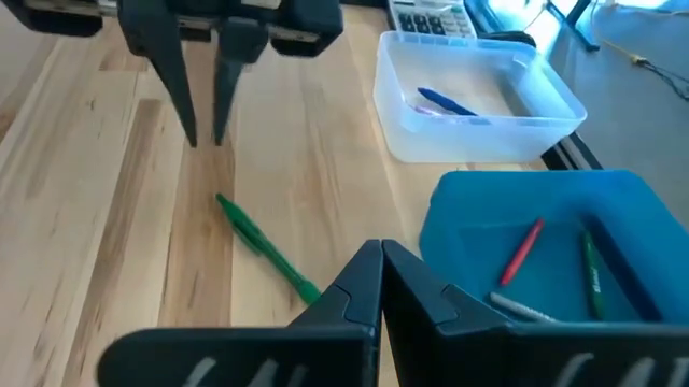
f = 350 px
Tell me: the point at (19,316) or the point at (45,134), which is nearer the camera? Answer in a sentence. The point at (19,316) is closer to the camera.
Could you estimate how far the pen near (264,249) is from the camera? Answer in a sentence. I'd estimate 25.8 cm.
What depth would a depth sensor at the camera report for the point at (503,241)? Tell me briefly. Around 30.2 cm.
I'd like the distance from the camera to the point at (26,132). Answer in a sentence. It's 28.1 cm away.
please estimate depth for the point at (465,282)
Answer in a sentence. It's 21.4 cm away.
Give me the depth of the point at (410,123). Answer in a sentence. It's 29.8 cm away.
